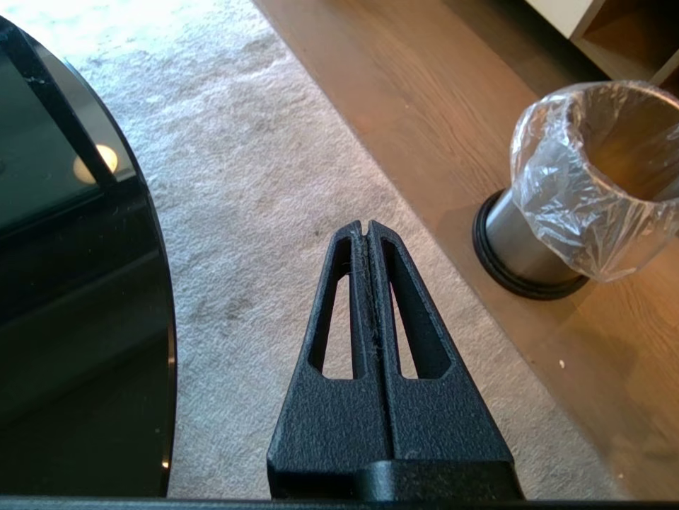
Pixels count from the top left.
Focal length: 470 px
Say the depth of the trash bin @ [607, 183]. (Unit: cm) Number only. 54.7
